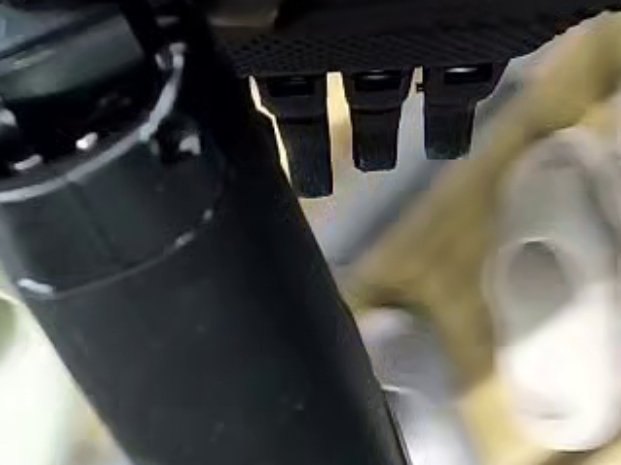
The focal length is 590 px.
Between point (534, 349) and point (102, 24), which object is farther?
point (534, 349)

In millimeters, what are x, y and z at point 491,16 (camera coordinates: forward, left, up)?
(61, -19, 23)

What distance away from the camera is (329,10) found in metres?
0.059

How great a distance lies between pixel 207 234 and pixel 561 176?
0.463 meters

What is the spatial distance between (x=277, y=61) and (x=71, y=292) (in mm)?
38

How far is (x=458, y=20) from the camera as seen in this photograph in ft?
0.206

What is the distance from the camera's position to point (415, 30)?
65 millimetres

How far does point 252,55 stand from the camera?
72mm

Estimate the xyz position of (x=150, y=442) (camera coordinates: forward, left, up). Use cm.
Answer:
(7.1, 1.9, -2.5)

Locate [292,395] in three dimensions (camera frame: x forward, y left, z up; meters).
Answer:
(0.069, 0.002, -0.019)

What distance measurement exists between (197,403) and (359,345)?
2.2 cm

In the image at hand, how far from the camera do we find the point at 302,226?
70 millimetres

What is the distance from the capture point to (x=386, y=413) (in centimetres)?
8.3

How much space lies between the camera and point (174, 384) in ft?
0.217

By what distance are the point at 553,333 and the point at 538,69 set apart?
0.228 meters

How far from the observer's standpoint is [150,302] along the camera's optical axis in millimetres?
61

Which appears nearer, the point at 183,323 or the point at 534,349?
the point at 183,323

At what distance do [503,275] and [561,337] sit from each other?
0.062 m

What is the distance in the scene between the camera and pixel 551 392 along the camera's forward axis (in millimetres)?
434

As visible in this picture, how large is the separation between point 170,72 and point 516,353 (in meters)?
0.443

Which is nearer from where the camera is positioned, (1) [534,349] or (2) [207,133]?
(2) [207,133]
